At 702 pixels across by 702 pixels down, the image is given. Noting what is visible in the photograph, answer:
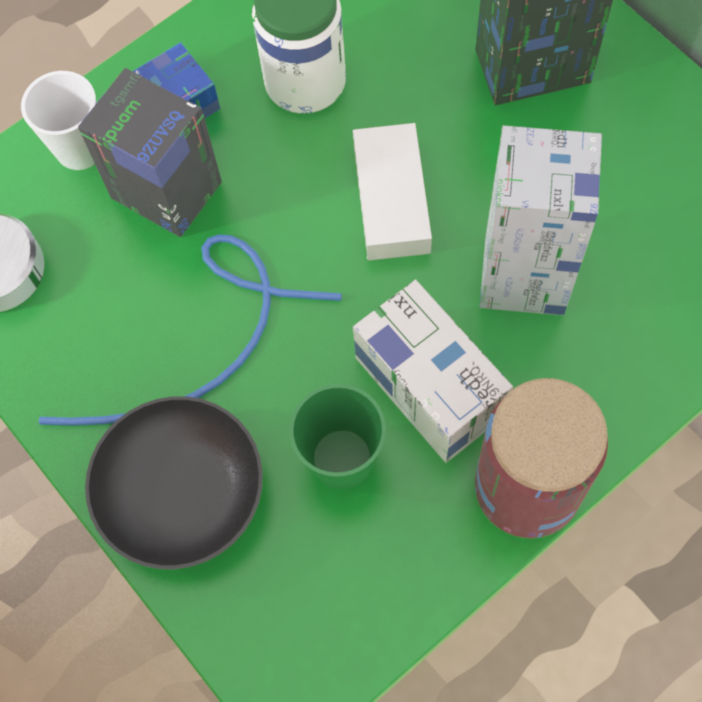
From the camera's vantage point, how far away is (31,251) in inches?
40.51

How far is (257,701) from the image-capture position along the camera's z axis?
91.8 cm

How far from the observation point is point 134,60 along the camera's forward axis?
44.82 inches

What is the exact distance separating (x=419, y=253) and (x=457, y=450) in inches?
7.37

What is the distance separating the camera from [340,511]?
97.0 centimetres

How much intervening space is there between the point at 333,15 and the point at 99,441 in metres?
0.409

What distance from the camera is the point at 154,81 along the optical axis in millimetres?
1079

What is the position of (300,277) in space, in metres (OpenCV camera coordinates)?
(-0.045, -0.065, 1.048)

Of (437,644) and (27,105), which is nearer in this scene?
(437,644)

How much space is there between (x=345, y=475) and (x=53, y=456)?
26.6cm

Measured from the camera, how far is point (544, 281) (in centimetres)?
96.6

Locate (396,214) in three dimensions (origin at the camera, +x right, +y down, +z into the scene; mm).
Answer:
(40, -119, 1034)

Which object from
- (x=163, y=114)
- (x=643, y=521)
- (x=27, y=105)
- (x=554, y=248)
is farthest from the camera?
(x=643, y=521)

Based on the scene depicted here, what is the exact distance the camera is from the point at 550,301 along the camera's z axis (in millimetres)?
1001

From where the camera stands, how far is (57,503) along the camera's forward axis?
1674 mm

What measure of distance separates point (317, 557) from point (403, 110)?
0.427 meters
